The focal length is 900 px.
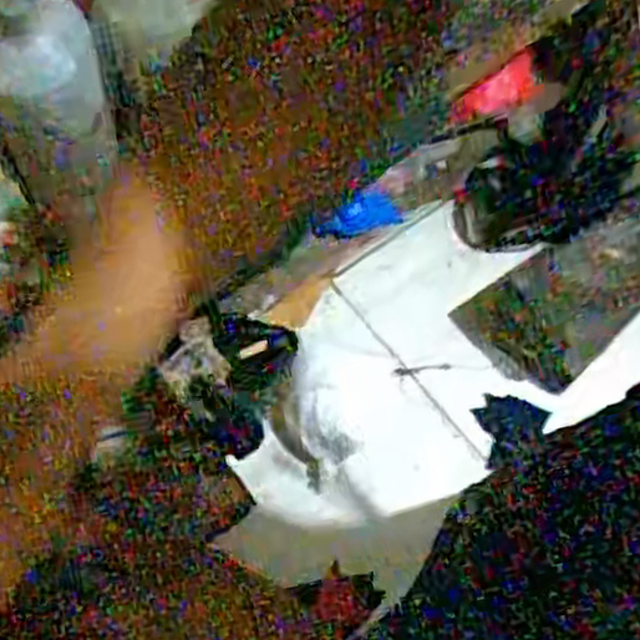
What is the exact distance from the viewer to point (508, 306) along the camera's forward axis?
1151mm

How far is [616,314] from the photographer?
1.13 meters

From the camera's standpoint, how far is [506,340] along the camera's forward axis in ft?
3.77

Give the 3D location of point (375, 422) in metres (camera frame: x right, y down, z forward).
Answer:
(0.065, 0.122, 1.080)

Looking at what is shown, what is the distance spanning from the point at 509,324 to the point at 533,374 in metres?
0.07

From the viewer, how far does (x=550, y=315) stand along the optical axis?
113.8cm

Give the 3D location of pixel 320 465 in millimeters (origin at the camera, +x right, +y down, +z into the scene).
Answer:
(1, 169, 1049)

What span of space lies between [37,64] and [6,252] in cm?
19.0

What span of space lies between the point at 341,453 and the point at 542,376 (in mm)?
268

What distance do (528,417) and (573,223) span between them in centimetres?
22.8

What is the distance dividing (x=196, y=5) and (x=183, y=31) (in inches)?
0.78

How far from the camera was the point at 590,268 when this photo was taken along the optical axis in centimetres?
112.8

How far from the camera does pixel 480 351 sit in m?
1.15

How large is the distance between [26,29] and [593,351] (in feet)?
2.55

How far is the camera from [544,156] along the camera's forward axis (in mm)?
1092

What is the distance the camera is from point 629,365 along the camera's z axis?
1121 millimetres

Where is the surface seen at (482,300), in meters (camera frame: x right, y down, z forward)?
(0.195, -0.020, 1.156)

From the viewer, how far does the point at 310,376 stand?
3.462 feet
